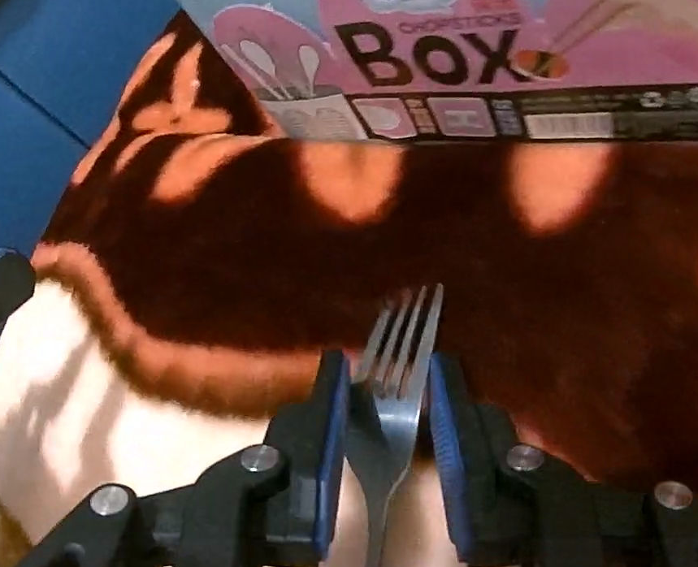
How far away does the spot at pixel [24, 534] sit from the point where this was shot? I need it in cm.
19.1 cm or so.
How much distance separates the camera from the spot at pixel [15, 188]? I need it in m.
0.611 m.
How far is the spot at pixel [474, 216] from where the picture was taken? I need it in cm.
The spot at pixel [474, 216] sits about 14.1 cm away.
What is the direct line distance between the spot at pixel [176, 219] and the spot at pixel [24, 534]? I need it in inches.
Estimated: 7.2 in.
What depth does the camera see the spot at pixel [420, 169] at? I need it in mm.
About 158 mm from the camera.
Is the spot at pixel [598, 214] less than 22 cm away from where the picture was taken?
yes
